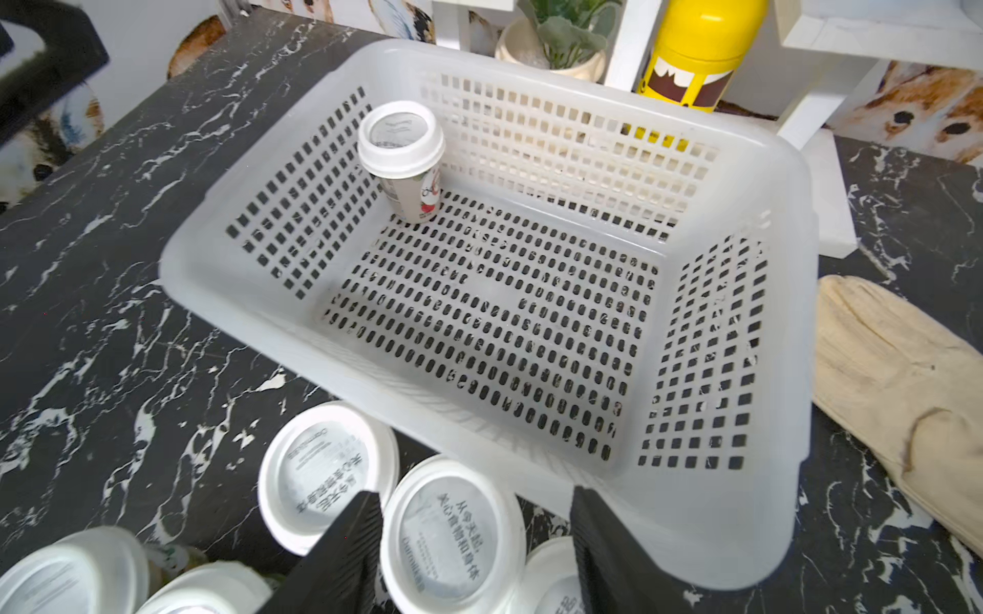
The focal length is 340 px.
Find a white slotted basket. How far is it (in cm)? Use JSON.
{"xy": [575, 331], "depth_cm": 29.2}
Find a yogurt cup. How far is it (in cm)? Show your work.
Pixel: (401, 135)
Opposite edges: (360, 161), (439, 161)
Span in the image = 439 - 360 = 79 px
True span: about 6.2 cm
Depth = focal length * true span / span in the image = 340 * 6.2 / 79 = 26.7 cm
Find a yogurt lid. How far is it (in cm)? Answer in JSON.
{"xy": [333, 455], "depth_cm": 18.7}
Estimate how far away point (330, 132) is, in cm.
28.1
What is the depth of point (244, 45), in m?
0.519
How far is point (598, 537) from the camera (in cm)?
8.1
